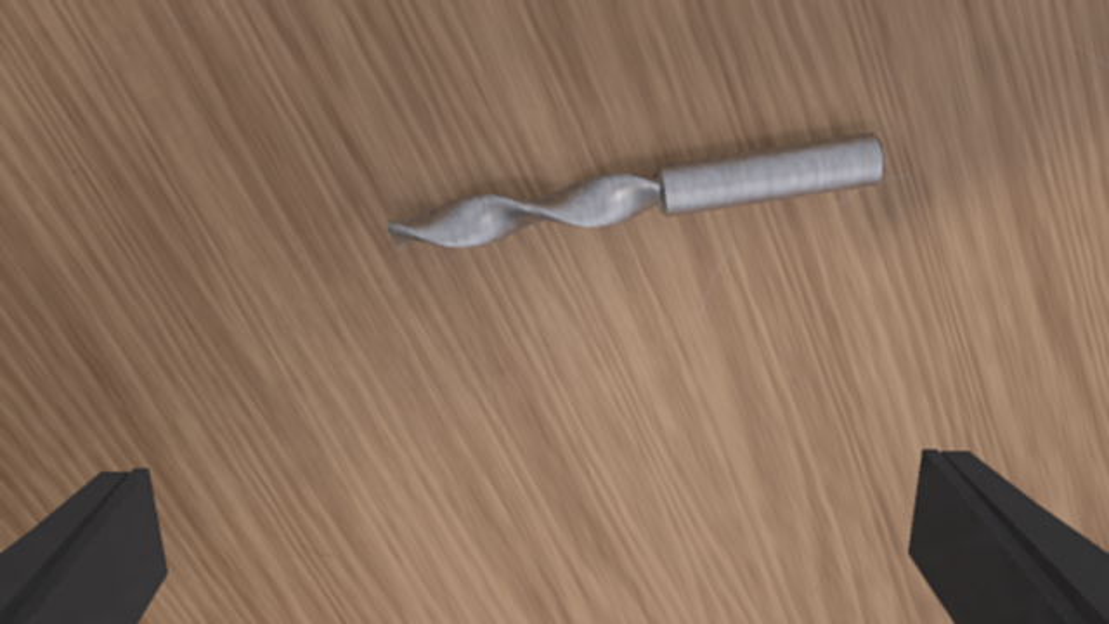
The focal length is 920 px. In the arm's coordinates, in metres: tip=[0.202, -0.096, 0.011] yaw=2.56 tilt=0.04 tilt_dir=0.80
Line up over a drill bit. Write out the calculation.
Drill bit: pixel (666, 191)
Going straight down, the gripper lands at: (538, 292)
Gap right in the image ≈ 0.023 m
Gap up in the image ≈ 0.022 m
Image right, in the arm's axes = (cos(yaw), sin(yaw)) = (cos(2.56), sin(2.56)) = (-0.836, 0.549)
Image up, in the arm's axes = (-sin(yaw), cos(yaw)) = (-0.549, -0.836)
Move = gap right × image right + gap up × image up = 0.023 × (-0.836, 0.549) + 0.022 × (-0.549, -0.836) = (-0.031, -0.006) m
Target = tip + move = (0.202, -0.096) + (-0.031, -0.006) = (0.171, -0.102) m
Distance to move = √((-0.031)² + (-0.006)²) = 0.032 m
Lined up already (within 0.02 m)? 0.032 ≥ 0.02, so no
